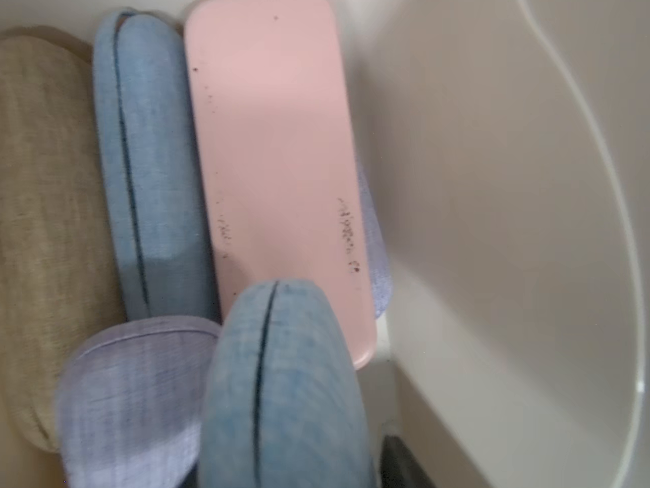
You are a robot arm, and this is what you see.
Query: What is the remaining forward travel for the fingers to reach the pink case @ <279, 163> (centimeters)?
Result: Roughly 8.6 centimeters.
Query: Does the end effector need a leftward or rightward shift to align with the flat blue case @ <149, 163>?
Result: Left.
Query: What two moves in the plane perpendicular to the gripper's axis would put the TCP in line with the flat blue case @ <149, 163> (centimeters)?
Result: Left: 6.5 centimeters, up: 5.9 centimeters.
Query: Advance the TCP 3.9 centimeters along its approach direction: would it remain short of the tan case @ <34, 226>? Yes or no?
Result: Yes.
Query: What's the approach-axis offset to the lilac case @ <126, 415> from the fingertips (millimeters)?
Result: Roughly 13 millimeters.
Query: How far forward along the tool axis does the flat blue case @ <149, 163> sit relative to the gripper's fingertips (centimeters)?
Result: Roughly 7.3 centimeters.
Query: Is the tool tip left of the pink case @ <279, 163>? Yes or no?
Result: No.
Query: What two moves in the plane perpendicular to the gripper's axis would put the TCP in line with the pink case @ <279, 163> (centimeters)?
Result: Left: 1.5 centimeters, up: 5.6 centimeters.
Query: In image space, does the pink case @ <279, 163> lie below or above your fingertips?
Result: Above.
